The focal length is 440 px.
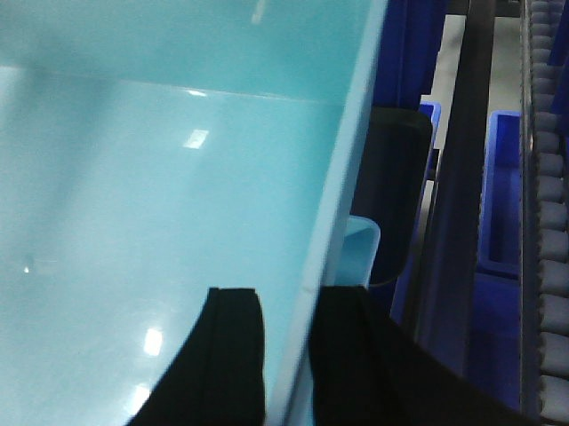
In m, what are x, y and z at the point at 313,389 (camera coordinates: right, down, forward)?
(0.006, 0.042, 0.098)

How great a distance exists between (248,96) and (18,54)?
0.427 ft

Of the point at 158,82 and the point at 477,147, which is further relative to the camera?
the point at 477,147

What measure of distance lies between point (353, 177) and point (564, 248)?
0.321 meters

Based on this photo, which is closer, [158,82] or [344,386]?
[344,386]

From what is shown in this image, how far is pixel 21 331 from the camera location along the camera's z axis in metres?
0.200

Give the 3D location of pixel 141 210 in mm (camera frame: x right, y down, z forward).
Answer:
(-68, 6, 210)

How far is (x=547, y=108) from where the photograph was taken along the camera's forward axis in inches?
18.83

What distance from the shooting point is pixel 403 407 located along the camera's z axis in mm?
64

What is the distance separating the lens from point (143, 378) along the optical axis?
0.189m

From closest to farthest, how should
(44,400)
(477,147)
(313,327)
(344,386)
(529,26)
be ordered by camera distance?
1. (344,386)
2. (313,327)
3. (44,400)
4. (477,147)
5. (529,26)

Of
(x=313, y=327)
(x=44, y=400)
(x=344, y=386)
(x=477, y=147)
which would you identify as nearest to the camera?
(x=344, y=386)

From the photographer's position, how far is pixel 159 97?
0.229 meters

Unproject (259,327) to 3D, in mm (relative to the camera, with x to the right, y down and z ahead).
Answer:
(-5, 27, 91)

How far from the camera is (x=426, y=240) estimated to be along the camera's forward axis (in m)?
0.395

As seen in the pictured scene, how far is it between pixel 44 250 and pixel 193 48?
120mm

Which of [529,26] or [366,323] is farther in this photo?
[529,26]

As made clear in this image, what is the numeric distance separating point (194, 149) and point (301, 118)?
2.30 inches

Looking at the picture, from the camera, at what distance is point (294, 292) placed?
210mm

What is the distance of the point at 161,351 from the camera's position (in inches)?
7.53

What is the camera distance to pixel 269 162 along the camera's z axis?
0.219 metres

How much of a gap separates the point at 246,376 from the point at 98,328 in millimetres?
144
